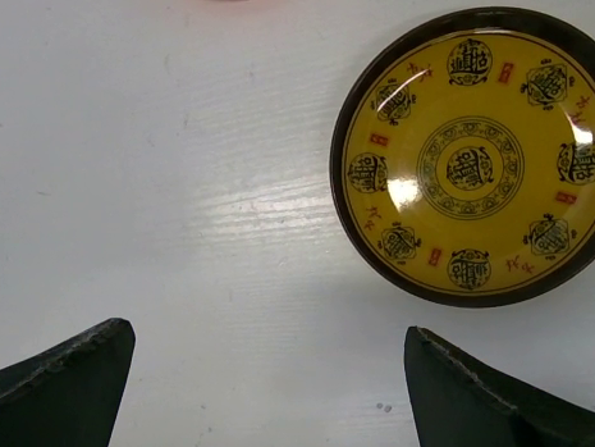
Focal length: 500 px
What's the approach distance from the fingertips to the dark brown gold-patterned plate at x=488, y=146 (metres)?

0.142m

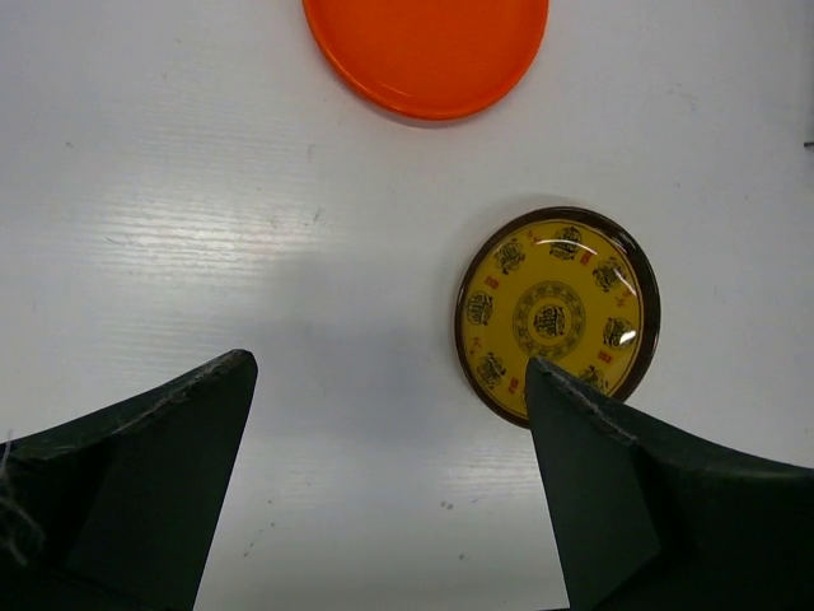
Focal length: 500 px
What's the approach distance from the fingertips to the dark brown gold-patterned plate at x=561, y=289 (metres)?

0.148m

